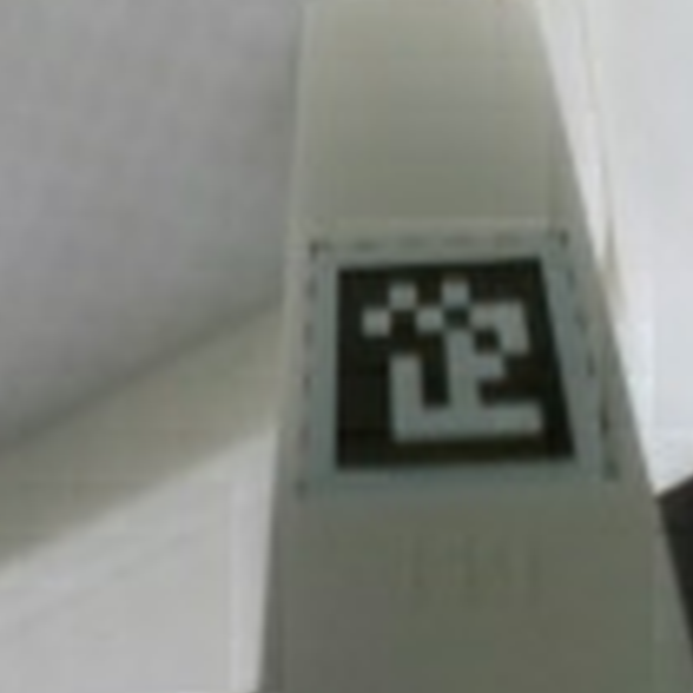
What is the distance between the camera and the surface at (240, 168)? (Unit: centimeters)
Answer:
18.3 centimeters
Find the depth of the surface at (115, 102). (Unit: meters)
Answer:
0.180 meters
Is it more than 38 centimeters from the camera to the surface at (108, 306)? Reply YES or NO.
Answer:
NO
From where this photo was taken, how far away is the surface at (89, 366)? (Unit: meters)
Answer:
0.194 meters
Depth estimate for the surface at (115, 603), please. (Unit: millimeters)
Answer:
178 millimeters
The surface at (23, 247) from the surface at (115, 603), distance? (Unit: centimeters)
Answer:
4.0 centimeters
